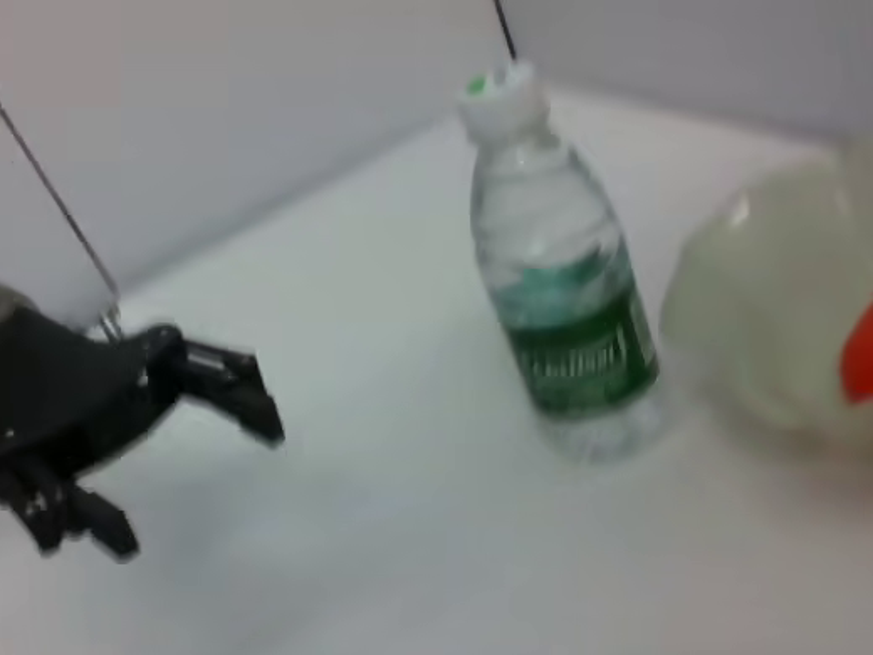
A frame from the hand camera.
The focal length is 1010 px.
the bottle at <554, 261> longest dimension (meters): 0.175
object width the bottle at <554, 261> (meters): 0.057
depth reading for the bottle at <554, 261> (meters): 0.400
